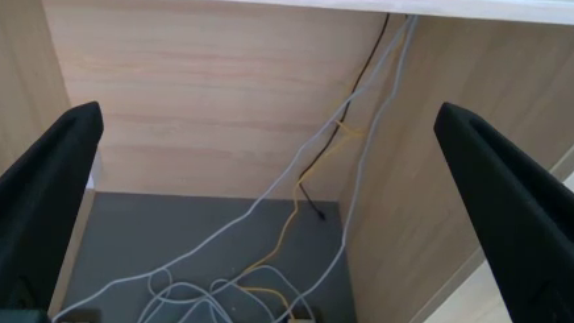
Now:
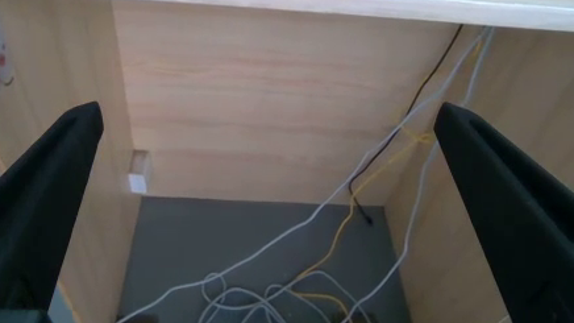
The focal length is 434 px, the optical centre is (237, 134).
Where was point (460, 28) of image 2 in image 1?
[387, 17]
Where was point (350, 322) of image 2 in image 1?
[291, 315]
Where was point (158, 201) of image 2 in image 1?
[110, 196]
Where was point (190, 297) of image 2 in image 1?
[134, 291]
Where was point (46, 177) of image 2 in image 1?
on the gripper
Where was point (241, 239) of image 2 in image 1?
[190, 233]
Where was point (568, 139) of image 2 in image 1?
hidden
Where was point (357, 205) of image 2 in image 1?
[307, 200]
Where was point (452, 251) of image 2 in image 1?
[386, 243]
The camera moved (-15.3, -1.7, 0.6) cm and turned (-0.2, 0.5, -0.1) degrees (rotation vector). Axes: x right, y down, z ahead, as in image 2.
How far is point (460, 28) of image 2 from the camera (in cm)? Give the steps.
Match in image 1: (387, 17)
Lens distortion: small
Corrected for the turn = (387, 17) rotated by (0.2, -0.5, 0.1) degrees = (383, 16)
Shift in x = 383 - 460 = -77 px
Pixels from centre = 383 - 237 = 146 px
Depth = (focal length * move right - pixels from centre * move ahead) / shift = (434 * (-15.3) - 146 * 0.6) / (-77) = (-6640.2 - 87.6) / (-77) = -6727.8 / (-77) = 87.4 cm
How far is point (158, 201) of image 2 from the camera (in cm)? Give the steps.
Match in image 1: (110, 196)
Lens distortion: small
Corrected for the turn = (110, 196) rotated by (0.2, -0.5, 0.1) degrees = (106, 194)
Shift in x = 106 - 158 = -52 px
Pixels from centre = 106 - 237 = -131 px
Depth = (focal length * move right - pixels from centre * move ahead) / shift = (434 * (-15.3) - (-131) * 0.6) / (-52) = (-6640.2 - (-78.6)) / (-52) = -6561.6 / (-52) = 126.2 cm
